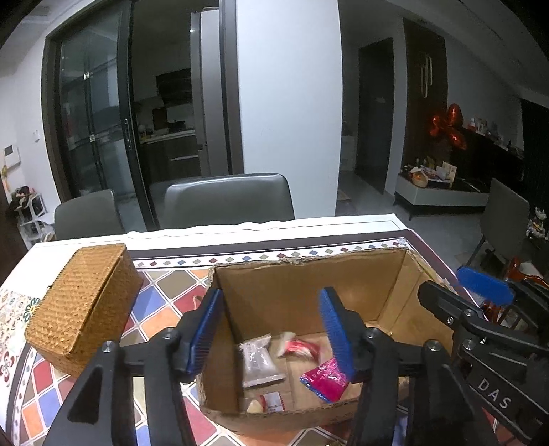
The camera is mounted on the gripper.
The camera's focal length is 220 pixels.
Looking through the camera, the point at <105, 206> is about 24.4 in away.
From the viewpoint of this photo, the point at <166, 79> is 98.6 in away.
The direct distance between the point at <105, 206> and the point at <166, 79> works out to 118.5 in.
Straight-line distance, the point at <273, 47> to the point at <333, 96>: 17.6 in.
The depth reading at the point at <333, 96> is 43.2 in.
